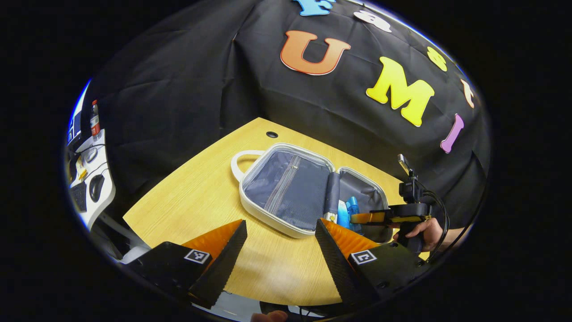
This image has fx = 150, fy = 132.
Depth estimate for the spot at (x=315, y=156), please. (in meters) No need to be exact. Answer in JSON.
=> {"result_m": 0.43}
Find the depth of the spot at (x=215, y=70). (in meters) No need to be exact. Answer in JSON.
=> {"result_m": 0.48}
What's the straight distance from the desk seen at (x=196, y=197) over to the spot at (x=292, y=207)? (in meters) No need to be exact. Answer in JSON.
=> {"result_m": 0.21}
I want the one farther from the camera, the desk seen at (x=196, y=197) or the spot at (x=389, y=98). Answer in JSON.
=> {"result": "spot at (x=389, y=98)"}
Please report the distance between the lens and the spot at (x=349, y=147). (in meters) No need to be exact. Answer in JSON.
=> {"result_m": 0.65}
Please compute the straight-line distance between the spot at (x=277, y=122) and the spot at (x=215, y=70). (in meters) No need to be exact. Answer in JSON.
=> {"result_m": 0.46}
